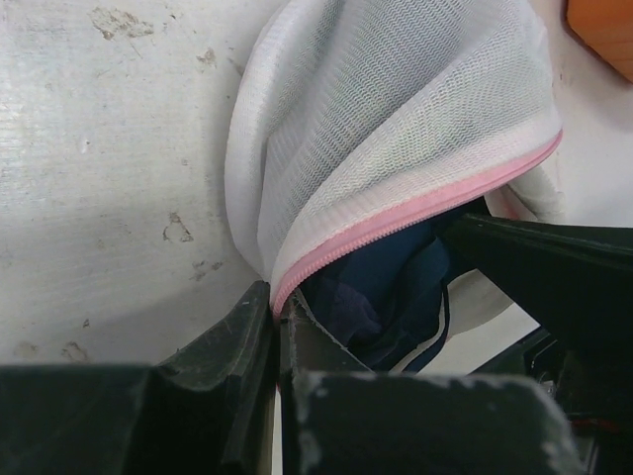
From this vantage point, how far off is the point at x=447, y=36?
5.5 inches.
Find the depth of the point at x=426, y=328.
7.7 inches.
depth check: the point at x=409, y=218 beyond the point at x=417, y=270?
No.
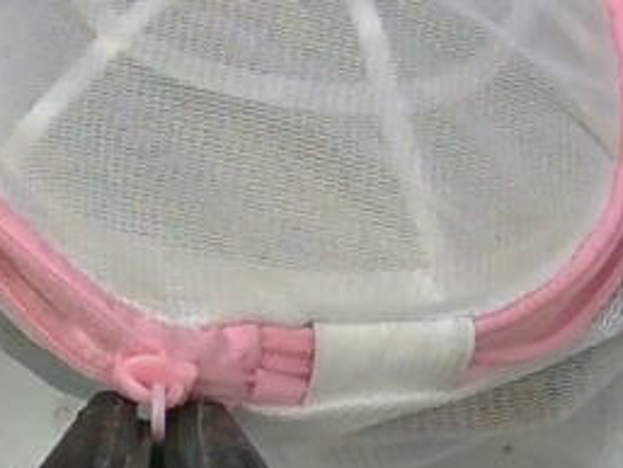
From this vantage point, how far off is the point at x=575, y=134?
7.1 inches.
Find the depth of the point at x=532, y=73.
7.1 inches.
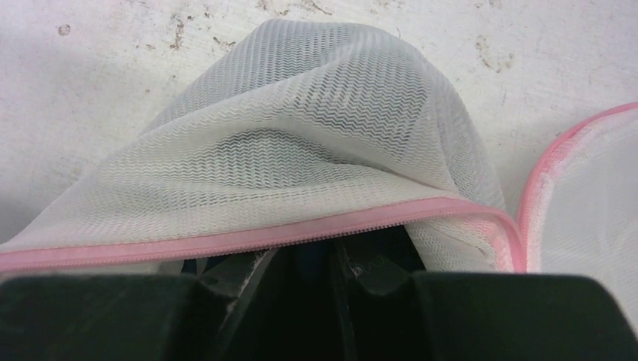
From this vantage point, how far off is the point at x=347, y=159?
3.8 inches.
Find the depth of the point at x=91, y=198.
3.7 inches.
